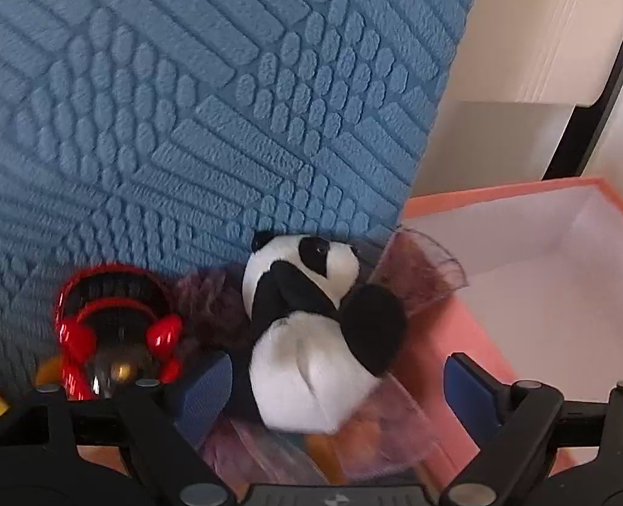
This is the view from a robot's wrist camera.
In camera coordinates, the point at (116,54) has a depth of 13.5 centimetres.
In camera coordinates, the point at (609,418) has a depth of 7.5 centimetres.
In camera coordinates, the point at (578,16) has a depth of 29.6 centimetres.
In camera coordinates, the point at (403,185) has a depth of 22.1 centimetres.
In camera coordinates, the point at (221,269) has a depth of 22.9 centimetres.
